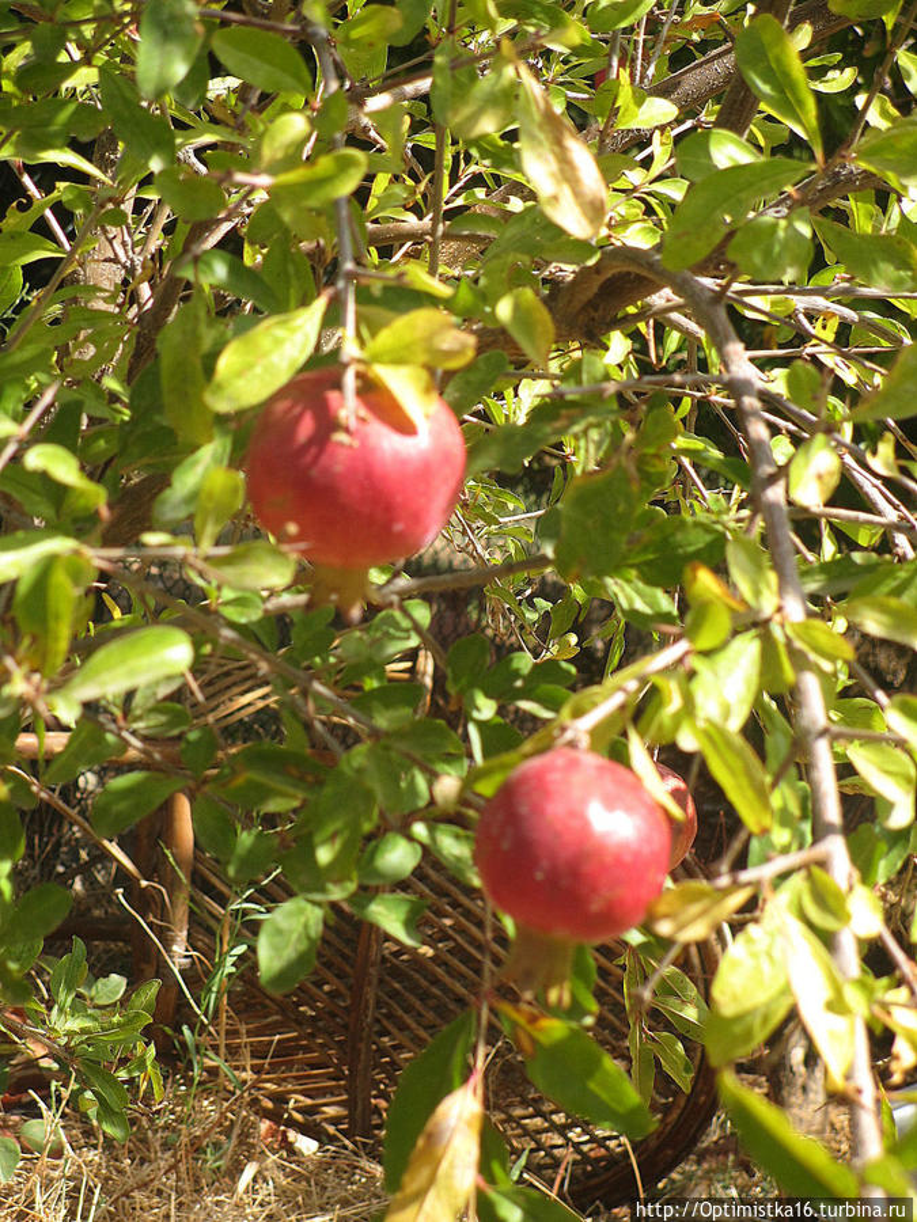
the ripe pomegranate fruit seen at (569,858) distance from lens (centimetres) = 59
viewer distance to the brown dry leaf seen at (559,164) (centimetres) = 71
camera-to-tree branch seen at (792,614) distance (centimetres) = 66
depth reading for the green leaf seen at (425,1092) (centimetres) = 72
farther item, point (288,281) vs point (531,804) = point (288,281)
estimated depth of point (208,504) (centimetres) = 65
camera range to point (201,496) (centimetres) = 66
